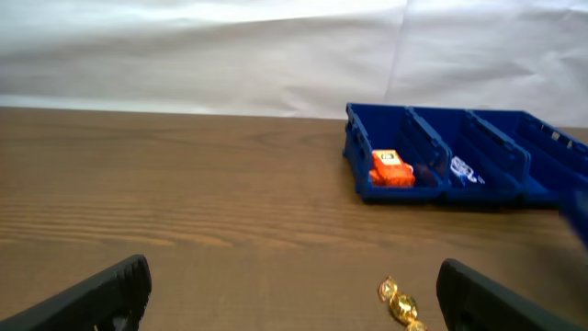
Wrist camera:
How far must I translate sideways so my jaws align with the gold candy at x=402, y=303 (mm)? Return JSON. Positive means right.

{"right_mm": 95}

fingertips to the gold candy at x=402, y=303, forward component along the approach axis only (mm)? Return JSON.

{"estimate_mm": 116}

